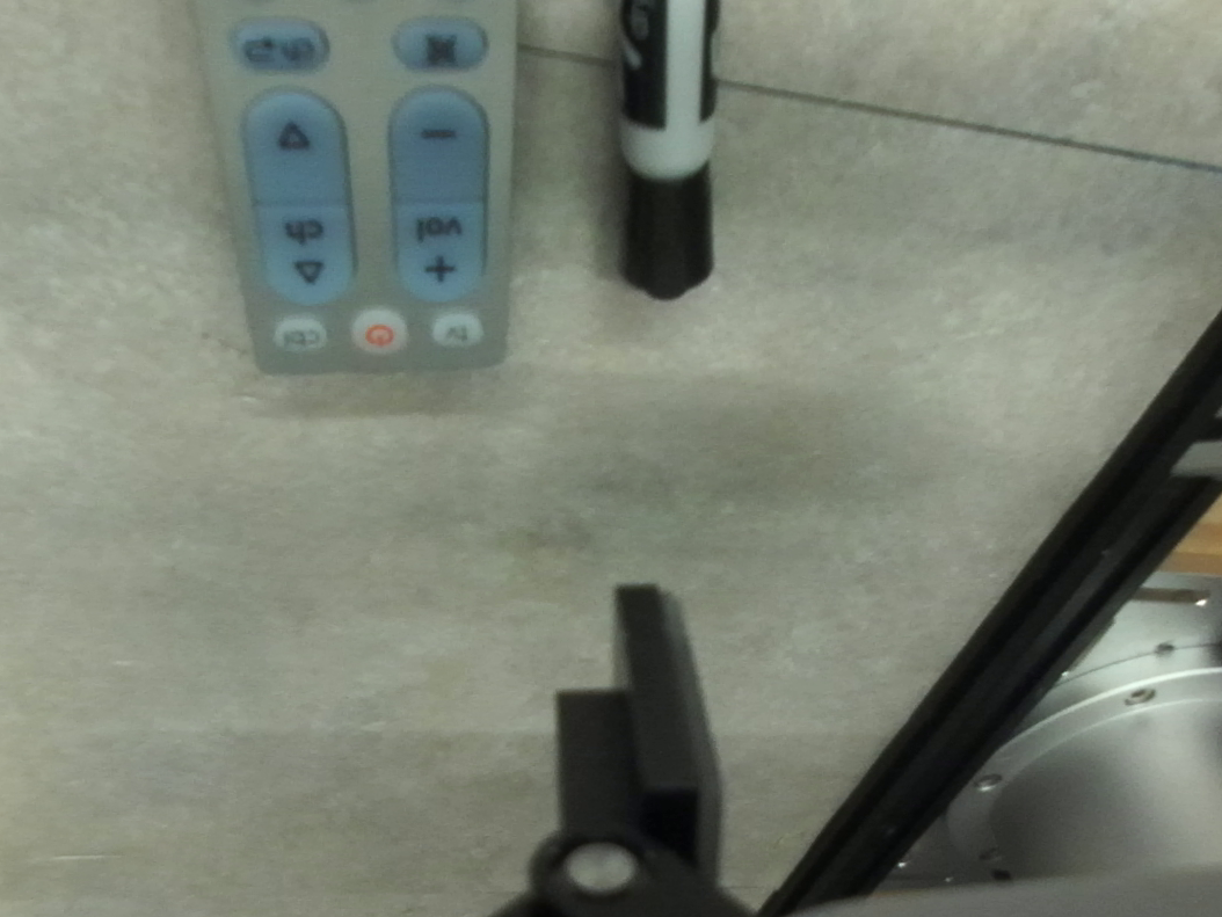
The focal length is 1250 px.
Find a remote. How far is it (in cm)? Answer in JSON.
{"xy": [363, 203], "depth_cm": 20.6}
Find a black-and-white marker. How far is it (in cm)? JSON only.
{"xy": [668, 148], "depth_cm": 21.1}
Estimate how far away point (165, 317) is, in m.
0.244
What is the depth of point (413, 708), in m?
0.355
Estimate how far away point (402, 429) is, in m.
0.275
